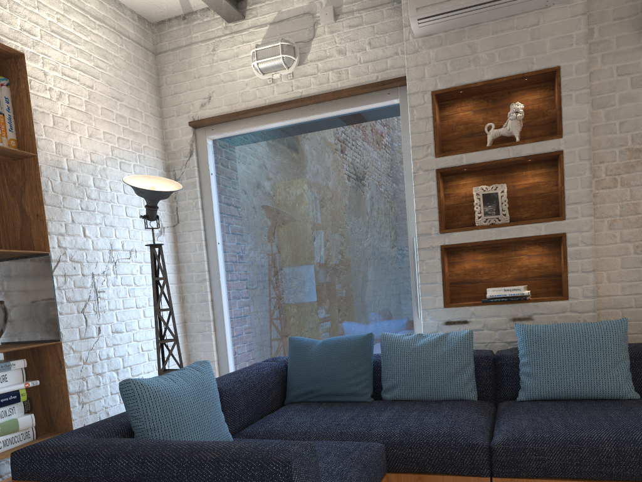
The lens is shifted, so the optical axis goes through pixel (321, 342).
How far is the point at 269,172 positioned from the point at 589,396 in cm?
251

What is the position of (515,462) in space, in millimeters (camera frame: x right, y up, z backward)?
(781, -479, -2200)

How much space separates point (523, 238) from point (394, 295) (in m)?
0.90

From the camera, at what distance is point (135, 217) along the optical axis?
363 cm

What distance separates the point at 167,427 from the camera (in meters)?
2.00

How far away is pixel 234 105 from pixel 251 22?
531mm

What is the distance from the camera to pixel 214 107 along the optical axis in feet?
12.5

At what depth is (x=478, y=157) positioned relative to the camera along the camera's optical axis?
10.2 ft

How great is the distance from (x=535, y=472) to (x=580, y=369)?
72 cm

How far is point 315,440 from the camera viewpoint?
2.40m

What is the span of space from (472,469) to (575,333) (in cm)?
96

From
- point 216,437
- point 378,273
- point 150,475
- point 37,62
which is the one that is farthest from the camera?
point 378,273

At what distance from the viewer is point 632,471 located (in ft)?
6.76

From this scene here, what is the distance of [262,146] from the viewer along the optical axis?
12.6ft

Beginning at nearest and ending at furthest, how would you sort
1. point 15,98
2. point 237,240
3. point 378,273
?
point 15,98 < point 378,273 < point 237,240

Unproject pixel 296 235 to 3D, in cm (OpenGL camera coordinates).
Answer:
(-17, 75, -383)

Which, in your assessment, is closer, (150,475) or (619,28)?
(150,475)

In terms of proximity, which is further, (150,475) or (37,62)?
(37,62)

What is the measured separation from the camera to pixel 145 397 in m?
1.96

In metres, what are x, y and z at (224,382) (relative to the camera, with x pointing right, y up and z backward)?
(-0.48, -0.20, -2.73)

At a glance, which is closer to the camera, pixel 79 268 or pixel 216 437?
pixel 216 437

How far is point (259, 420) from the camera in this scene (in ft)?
9.31

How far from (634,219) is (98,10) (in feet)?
11.3
